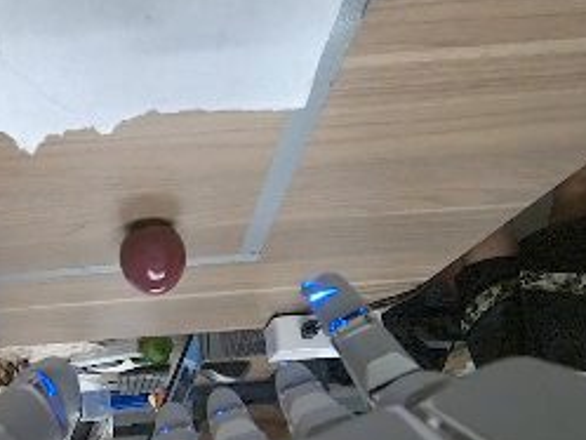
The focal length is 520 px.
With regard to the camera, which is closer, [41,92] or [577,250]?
[41,92]

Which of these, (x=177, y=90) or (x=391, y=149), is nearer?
(x=177, y=90)

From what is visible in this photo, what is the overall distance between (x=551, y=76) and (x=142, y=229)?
0.260 meters

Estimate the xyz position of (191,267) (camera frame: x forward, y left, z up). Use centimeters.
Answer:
(49.7, 9.7, -4.1)

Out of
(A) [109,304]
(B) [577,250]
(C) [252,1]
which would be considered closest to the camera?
(C) [252,1]

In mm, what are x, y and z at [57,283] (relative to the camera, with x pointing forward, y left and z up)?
(477, 230, -54)

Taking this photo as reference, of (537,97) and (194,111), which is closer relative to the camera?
(194,111)

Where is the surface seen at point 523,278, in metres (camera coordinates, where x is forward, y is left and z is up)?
(1.522, -0.548, -0.152)

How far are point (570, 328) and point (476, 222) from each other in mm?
1014

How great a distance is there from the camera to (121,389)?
1.253 meters

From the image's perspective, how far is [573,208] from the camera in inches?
59.73

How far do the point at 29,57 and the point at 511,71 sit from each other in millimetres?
249

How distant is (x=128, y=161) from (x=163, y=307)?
0.304 metres

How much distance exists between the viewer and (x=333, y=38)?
27.6 centimetres

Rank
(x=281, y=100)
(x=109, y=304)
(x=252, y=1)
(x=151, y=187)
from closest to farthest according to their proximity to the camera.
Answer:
1. (x=252, y=1)
2. (x=281, y=100)
3. (x=151, y=187)
4. (x=109, y=304)

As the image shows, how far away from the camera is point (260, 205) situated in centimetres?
41.2

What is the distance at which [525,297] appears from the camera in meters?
1.495

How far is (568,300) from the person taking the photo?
1422 mm

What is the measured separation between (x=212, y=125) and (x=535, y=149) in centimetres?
22.5

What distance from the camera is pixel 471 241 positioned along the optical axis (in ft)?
1.843

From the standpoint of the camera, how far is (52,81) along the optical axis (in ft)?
0.818

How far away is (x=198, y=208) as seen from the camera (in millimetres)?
397

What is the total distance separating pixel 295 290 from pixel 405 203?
7.71 inches
